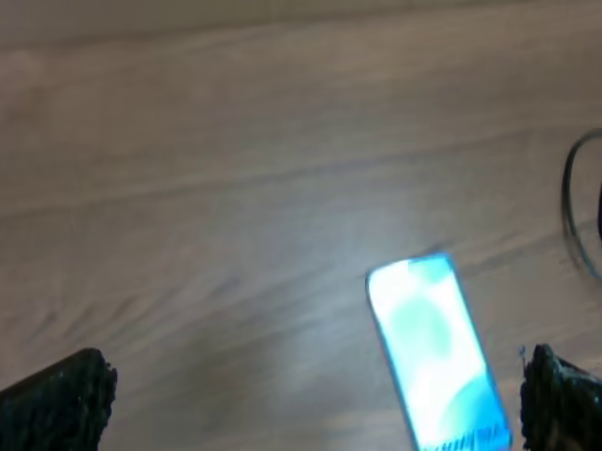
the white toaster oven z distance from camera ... Not visible.
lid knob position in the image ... No lid knob in this image.
